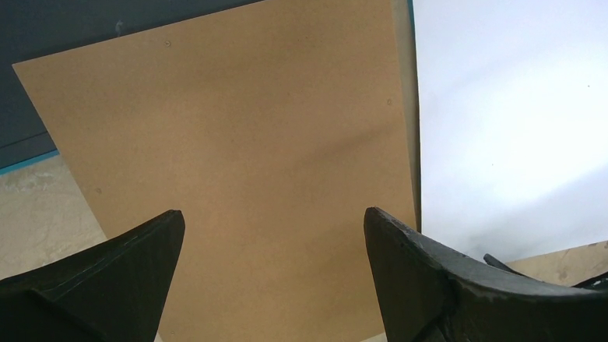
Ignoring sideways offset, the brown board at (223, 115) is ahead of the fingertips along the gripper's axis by 14 centimeters.
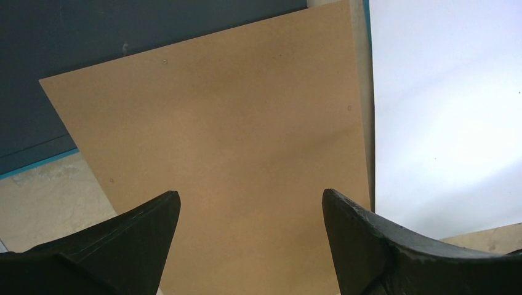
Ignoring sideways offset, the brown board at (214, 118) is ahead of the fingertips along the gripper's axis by 13 centimeters.
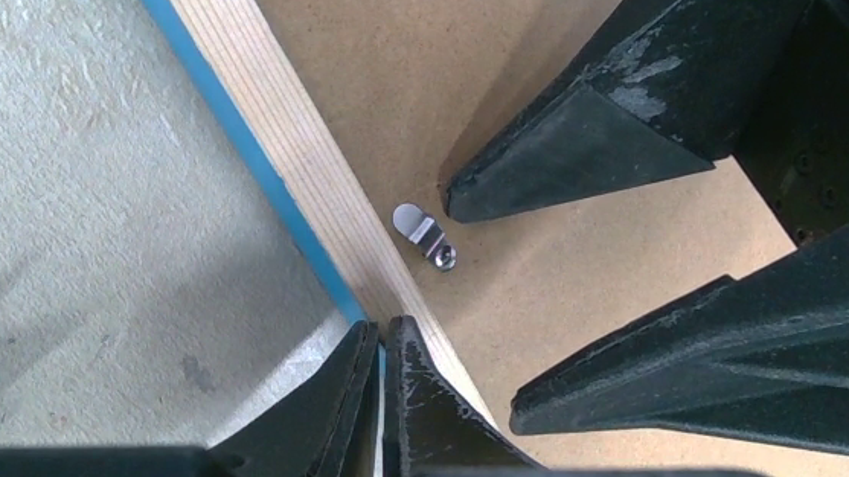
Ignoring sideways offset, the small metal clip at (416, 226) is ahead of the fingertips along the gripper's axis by 3 centimeters.
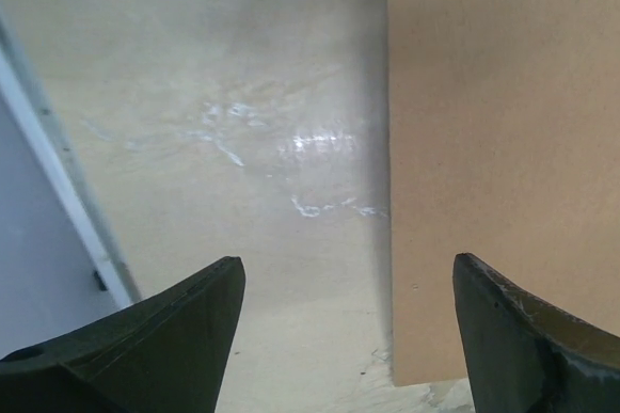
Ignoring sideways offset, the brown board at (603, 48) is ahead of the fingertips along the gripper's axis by 9 centimeters.
